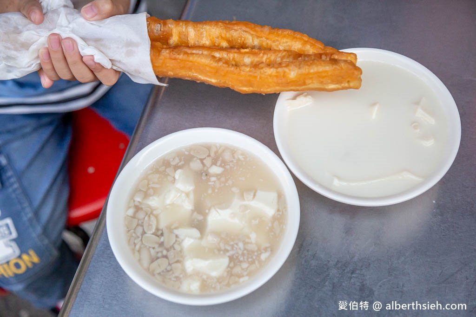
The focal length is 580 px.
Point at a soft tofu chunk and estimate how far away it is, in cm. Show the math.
Position in the image: (207, 265)
Endpoints: (184, 265), (227, 265)
Span in the image = 227 - 184 = 43 px
Actual span ≈ 3.3 cm
Depth = focal length × actual span / span in the image = 580 × 3.3 / 43 = 44.5 cm
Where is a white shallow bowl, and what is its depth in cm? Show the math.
Position in the image: (172, 145)
Endpoints: (106, 224), (297, 197)
Span in the image = √((297 - 106)² + (224 - 197)²) = 193 px
Actual span ≈ 15.4 cm
Depth = focal length × actual span / span in the image = 580 × 15.4 / 193 = 46.3 cm
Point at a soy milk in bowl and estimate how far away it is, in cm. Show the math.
Position in the image: (371, 132)
Endpoints: (280, 150), (458, 117)
Span in the image = √((458 - 280)² + (150 - 117)²) = 181 px
Actual span ≈ 15.6 cm
Depth = focal length × actual span / span in the image = 580 × 15.6 / 181 = 50.0 cm
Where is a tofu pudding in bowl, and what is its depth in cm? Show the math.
Position in the image: (202, 216)
Endpoints: (108, 235), (296, 196)
Span in the image = √((296 - 108)² + (235 - 196)²) = 192 px
Actual span ≈ 15.5 cm
Depth = focal length × actual span / span in the image = 580 × 15.5 / 192 = 46.8 cm
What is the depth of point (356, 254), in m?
0.482
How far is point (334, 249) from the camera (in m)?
0.484
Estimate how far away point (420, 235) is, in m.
0.490
